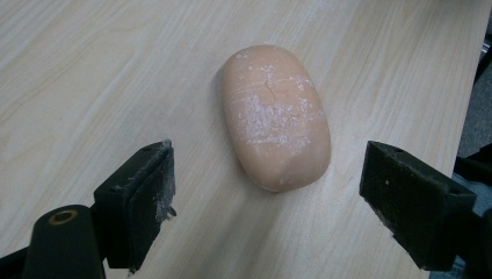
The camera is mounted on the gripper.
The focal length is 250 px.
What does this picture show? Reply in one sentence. A rounded, tan-orange object with whitish patches lies on a pale wood-grain surface, with a dark gripper jaw on either side of it.
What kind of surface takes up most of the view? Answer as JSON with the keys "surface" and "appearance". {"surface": "tabletop", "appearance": "light wood grain"}
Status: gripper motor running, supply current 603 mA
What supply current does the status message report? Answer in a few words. 603 mA
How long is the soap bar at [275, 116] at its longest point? 9.1 cm
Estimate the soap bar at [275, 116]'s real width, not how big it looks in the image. 5.6 cm
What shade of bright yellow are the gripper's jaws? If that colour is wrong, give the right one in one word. Black
